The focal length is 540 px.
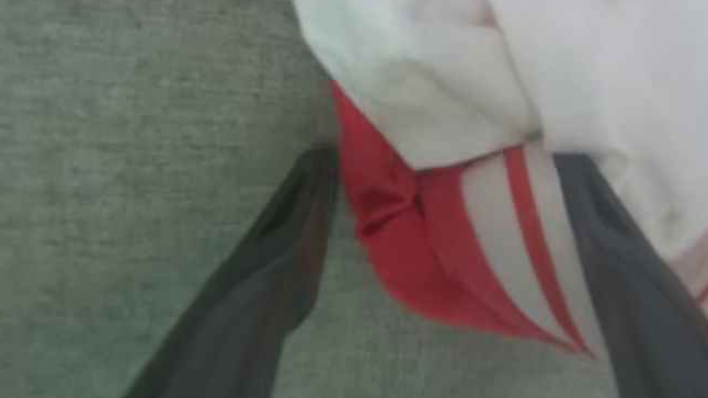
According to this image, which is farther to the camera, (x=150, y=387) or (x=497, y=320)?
(x=497, y=320)

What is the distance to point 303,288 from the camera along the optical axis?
0.088m

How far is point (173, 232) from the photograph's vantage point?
106mm

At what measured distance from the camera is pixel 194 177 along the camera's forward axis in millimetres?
103

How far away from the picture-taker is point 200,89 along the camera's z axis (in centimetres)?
9.8

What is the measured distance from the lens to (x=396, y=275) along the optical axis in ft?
0.354

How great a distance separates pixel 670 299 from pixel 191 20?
0.285 feet

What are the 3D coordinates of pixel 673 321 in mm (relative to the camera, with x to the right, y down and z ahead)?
(40, 16, 64)

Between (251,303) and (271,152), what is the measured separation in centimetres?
3.4

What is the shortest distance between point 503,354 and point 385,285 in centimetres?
3.5

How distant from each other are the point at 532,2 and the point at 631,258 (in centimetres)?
4.4

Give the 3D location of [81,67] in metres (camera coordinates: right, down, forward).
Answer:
(-0.045, -0.022, 0.096)

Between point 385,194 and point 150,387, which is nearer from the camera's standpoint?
point 150,387

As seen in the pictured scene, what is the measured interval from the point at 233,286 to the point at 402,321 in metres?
0.049

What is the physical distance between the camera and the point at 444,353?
4.73 inches

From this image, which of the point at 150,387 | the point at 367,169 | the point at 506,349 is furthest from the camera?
the point at 506,349

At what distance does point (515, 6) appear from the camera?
3.25 inches

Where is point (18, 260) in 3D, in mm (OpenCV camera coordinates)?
(-56, 10, 105)

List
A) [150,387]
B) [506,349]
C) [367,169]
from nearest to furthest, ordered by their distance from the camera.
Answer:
[150,387] < [367,169] < [506,349]

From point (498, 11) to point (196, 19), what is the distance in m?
0.051

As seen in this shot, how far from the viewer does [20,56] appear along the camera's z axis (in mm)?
95

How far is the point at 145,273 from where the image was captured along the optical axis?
108 mm
